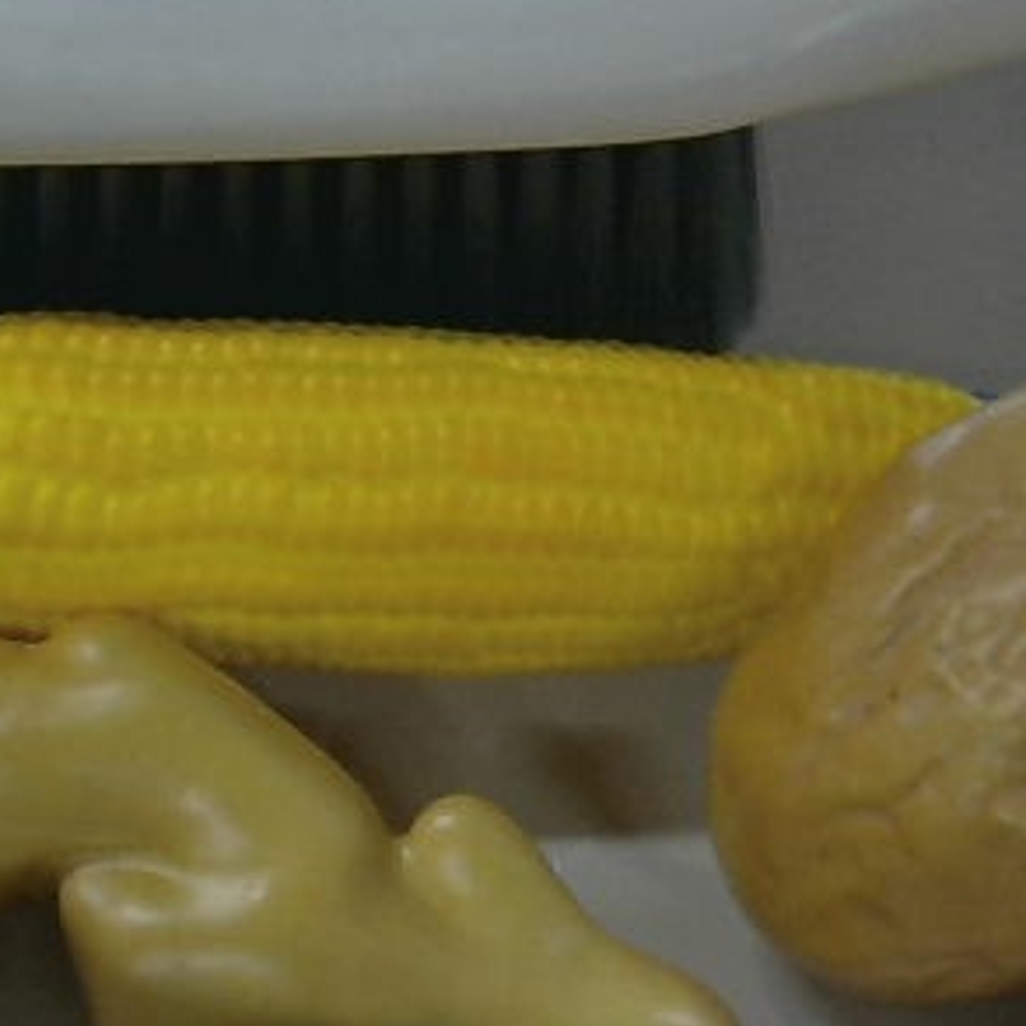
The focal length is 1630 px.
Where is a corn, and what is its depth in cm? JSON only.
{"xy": [306, 495], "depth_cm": 20.3}
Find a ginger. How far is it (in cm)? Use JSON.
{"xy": [260, 936], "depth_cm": 18.7}
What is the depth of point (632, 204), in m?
0.23
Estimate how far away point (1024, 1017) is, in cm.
22.4
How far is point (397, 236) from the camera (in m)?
0.23
